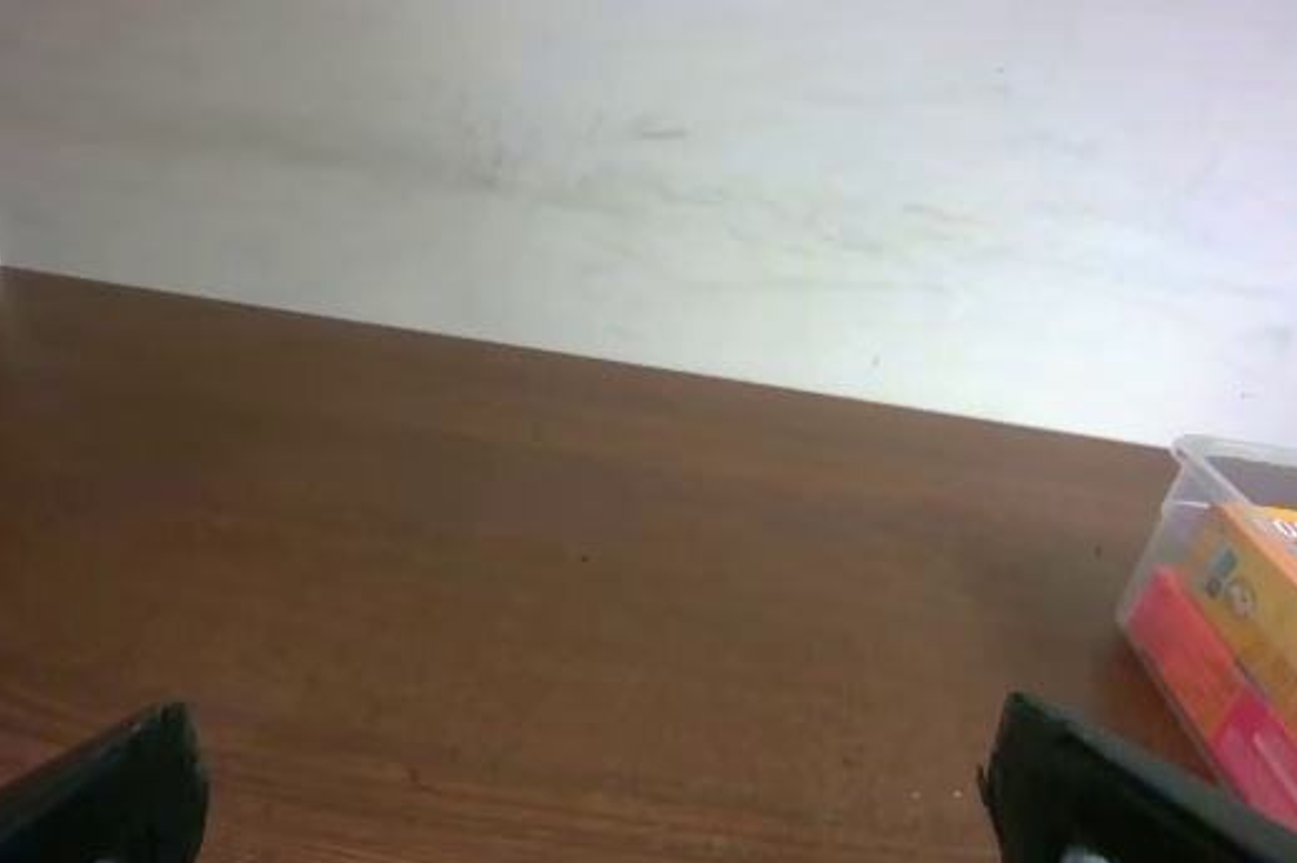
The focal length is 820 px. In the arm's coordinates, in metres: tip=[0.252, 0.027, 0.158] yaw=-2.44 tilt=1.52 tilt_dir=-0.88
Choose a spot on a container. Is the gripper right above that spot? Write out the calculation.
Container: pixel (1263, 603)
Spot straight below the gripper: below the image
Error right in the image ≈ 0.280 m
Error up in the image ≈ 0.187 m
Image right, in the arm's axes = (cos(yaw), sin(yaw)) = (cos(-2.44), sin(-2.44)) = (-0.764, -0.645)
Image up, in the arm's axes = (-sin(yaw), cos(yaw)) = (0.645, -0.764)
Move = error right * image right + error up * image up = 0.280 * (-0.764, -0.645) + 0.187 * (0.645, -0.764) = (-0.093, -0.323) m
New position = tip + move = (0.252, 0.027) + (-0.093, -0.323) = (0.159, -0.296) m
Length of the move = sqrt((-0.093)^2 + (-0.323)^2) = 0.336 m
Lined up (within 0.02 m)? 0.336 >= 0.02, so no
